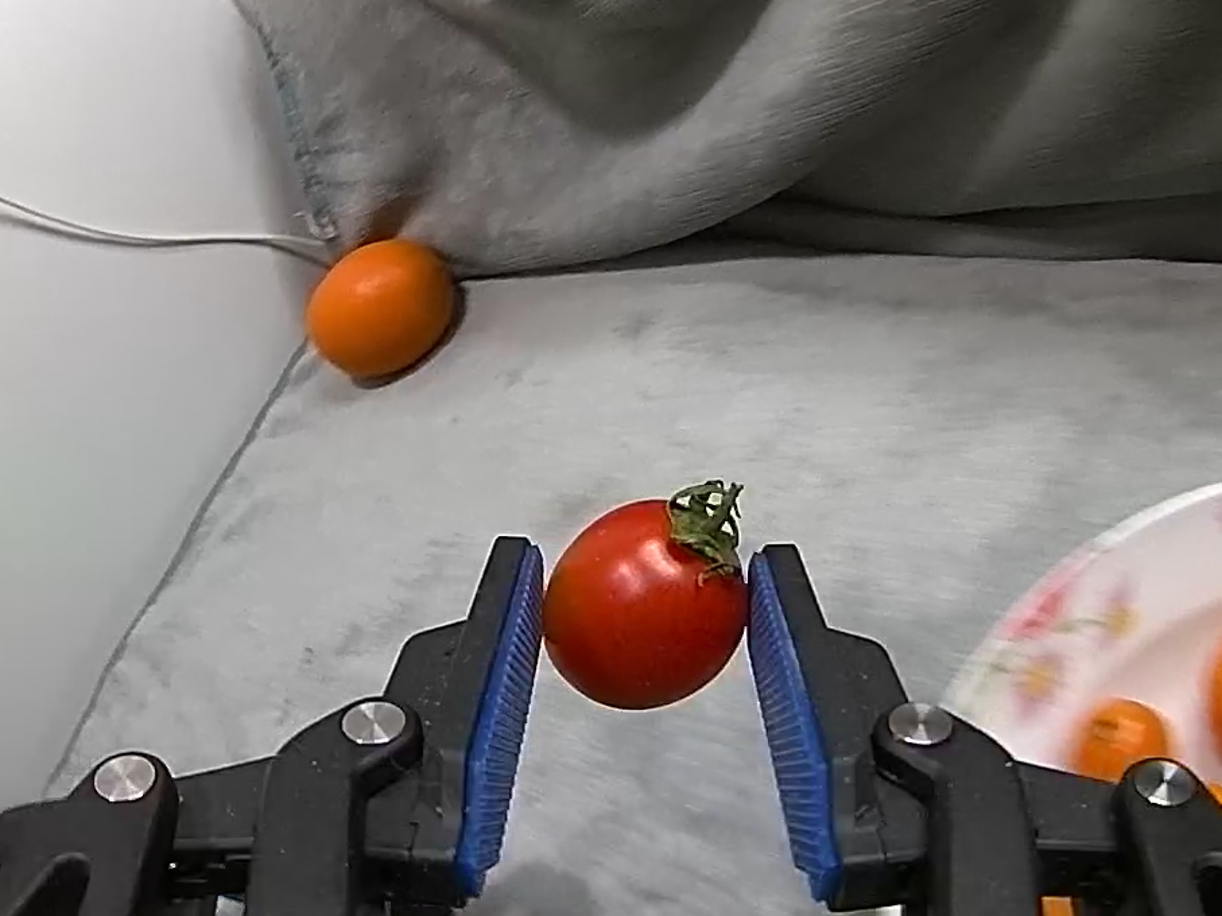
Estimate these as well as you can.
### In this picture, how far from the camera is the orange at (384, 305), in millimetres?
Maybe 385 mm.

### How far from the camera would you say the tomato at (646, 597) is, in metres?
0.113 m, roughly.

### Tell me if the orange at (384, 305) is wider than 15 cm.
No

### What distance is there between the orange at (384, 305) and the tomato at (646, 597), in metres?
0.304 m or so.

